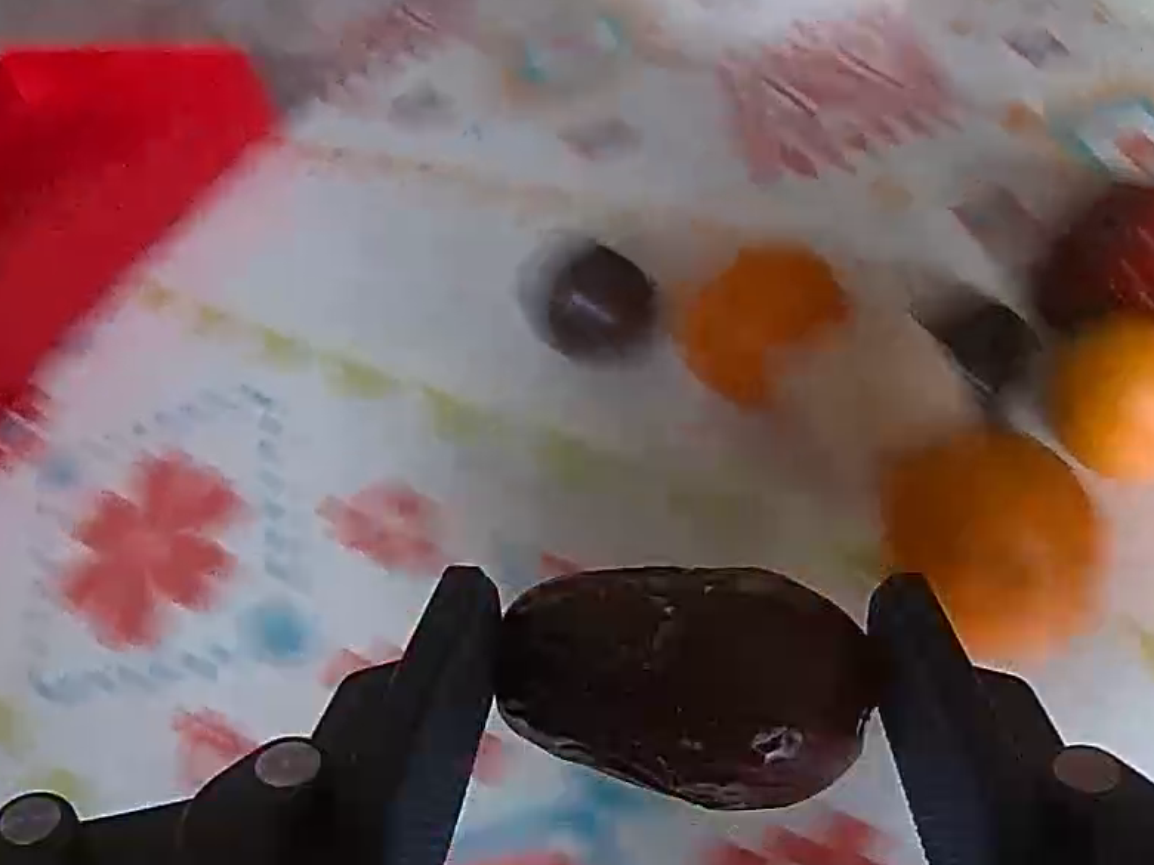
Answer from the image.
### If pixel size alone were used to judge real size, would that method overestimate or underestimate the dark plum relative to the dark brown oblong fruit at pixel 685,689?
underestimate

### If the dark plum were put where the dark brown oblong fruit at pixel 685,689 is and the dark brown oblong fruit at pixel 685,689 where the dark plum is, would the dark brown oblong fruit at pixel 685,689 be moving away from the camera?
yes

